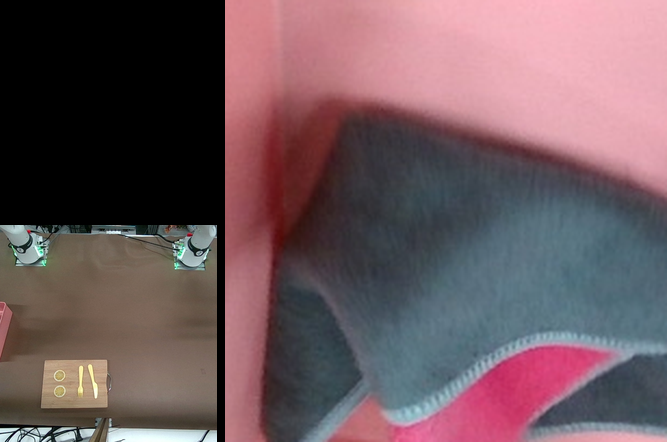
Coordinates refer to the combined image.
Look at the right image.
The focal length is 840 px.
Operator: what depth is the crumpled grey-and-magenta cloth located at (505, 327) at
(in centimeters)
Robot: The camera is 26.1 cm from the crumpled grey-and-magenta cloth located at (505, 327).
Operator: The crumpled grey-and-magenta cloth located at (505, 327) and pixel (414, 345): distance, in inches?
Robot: I'd say 1.1 in.
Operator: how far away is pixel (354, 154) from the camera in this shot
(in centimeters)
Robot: It's roughly 25.0 cm from the lens.
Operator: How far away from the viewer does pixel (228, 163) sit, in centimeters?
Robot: 23.3 cm.
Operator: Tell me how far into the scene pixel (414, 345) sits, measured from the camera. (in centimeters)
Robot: It's about 25.5 cm away.
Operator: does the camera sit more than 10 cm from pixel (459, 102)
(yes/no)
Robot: Yes.
